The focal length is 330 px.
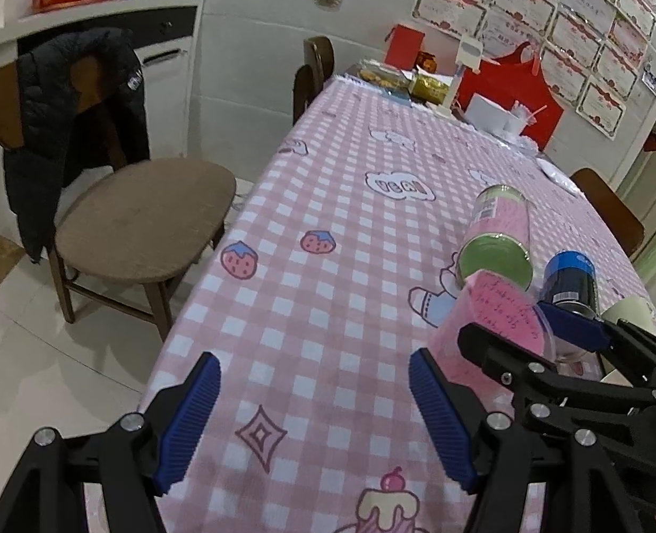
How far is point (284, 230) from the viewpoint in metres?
0.253

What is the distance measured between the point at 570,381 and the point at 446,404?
0.056 m

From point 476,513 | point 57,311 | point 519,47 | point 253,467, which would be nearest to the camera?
point 476,513

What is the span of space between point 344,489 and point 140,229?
0.647 metres

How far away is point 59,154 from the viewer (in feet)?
1.640

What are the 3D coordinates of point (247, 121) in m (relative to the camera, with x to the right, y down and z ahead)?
(-0.355, -0.647, 1.331)

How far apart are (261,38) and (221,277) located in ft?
4.207

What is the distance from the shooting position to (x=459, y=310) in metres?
0.158

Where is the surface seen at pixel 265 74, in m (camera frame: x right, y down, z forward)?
(-0.252, -0.800, 1.179)

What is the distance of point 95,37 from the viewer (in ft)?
1.517

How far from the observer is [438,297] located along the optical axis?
0.252 meters

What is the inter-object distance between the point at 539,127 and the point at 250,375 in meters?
1.279

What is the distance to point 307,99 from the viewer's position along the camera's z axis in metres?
0.776

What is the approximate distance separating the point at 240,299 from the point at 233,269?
2.5 cm

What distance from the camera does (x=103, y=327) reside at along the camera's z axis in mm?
831

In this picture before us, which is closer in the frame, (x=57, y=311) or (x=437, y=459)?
(x=437, y=459)

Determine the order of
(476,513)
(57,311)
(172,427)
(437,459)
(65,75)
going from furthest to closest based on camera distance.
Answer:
(57,311) > (65,75) > (437,459) > (172,427) > (476,513)

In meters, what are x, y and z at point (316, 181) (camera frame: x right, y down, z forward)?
(-0.011, -0.084, 0.319)

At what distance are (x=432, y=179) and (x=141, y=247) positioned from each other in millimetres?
540

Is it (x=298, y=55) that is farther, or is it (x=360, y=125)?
(x=298, y=55)

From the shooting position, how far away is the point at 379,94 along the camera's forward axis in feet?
2.232

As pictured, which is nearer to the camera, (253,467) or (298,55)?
(253,467)

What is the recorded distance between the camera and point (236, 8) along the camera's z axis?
976 mm
